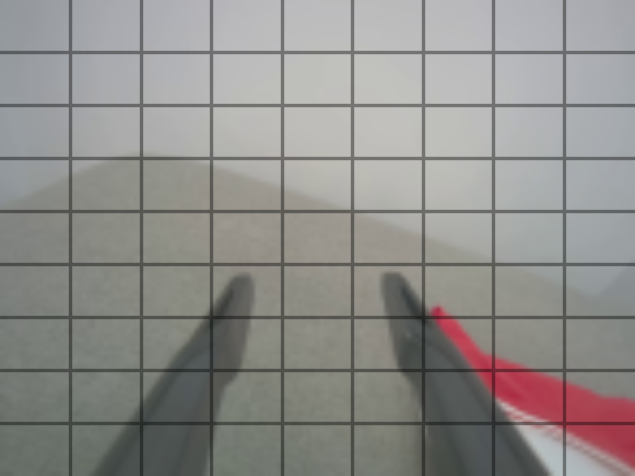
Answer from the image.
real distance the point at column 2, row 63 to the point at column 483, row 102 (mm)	847
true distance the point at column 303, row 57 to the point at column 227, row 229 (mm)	363
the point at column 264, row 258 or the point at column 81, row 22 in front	point at column 264, row 258
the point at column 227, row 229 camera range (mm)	304
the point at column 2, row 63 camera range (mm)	553
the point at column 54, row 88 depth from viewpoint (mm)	577
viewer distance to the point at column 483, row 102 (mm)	517
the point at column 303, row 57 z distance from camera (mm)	520
